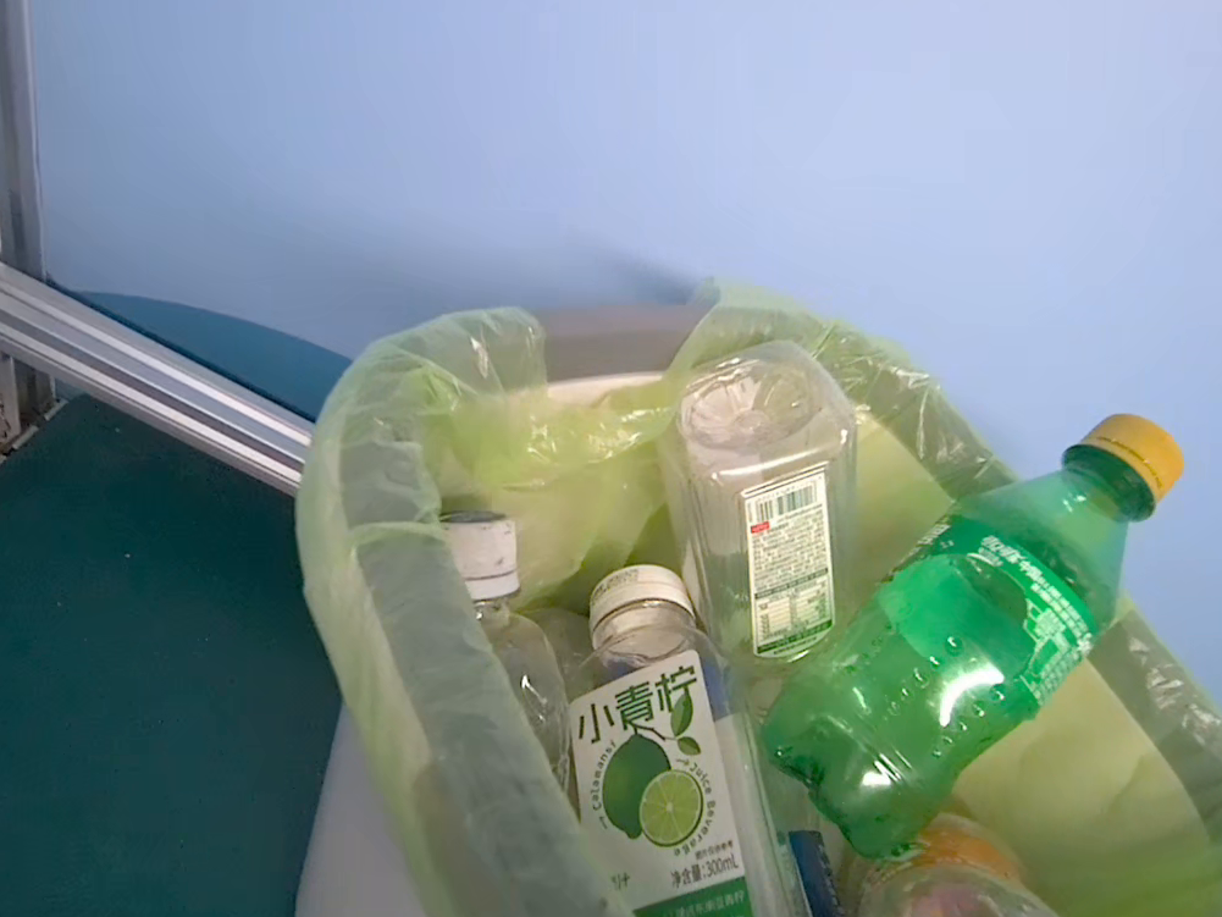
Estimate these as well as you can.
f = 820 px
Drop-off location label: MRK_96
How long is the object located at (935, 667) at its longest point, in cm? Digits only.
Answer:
15.9
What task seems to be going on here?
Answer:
Plastic bottles seem to be being collected in, or sorted from, a lined bin.
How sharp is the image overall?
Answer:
Fairly clear, slightly soft
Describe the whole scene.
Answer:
A bin with a pale green plastic liner holds several plastic bottles, some clear and one green with a yellow cap. Behind it is a plain light blue surface, and a metal rail and a dark green surface are on the left.
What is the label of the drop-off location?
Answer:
The drop-off location label is MRK_96.
